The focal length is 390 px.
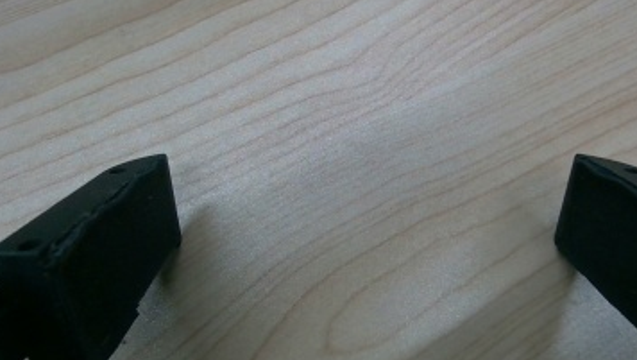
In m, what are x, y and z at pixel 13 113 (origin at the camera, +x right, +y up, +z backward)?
(-0.084, 0.018, -0.110)

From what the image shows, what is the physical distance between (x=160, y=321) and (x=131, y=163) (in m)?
0.036

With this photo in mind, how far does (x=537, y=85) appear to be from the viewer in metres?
0.108

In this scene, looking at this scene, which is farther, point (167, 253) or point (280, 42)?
point (280, 42)

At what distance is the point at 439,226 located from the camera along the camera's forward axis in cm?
9.3

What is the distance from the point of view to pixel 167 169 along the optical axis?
8.0 centimetres

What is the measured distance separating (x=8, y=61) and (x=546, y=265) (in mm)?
157

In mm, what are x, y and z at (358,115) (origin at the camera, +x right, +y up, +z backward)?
(11, 18, -106)

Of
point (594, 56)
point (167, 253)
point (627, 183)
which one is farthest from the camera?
point (594, 56)

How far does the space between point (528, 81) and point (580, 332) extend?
0.068m

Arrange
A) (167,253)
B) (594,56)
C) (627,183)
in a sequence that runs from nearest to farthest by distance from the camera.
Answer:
(627,183) → (167,253) → (594,56)

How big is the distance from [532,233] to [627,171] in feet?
0.091

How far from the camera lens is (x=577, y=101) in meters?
0.105

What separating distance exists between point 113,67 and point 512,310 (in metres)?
0.125

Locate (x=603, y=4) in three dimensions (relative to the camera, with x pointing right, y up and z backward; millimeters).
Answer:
(92, 57, -119)

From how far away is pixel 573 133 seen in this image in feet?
0.333

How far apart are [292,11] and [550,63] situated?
80 mm

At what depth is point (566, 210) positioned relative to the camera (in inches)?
3.09

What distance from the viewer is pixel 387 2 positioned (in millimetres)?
122

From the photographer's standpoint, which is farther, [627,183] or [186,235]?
[186,235]

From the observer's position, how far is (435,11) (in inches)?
4.71

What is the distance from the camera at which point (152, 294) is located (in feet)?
0.296

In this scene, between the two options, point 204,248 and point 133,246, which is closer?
point 133,246
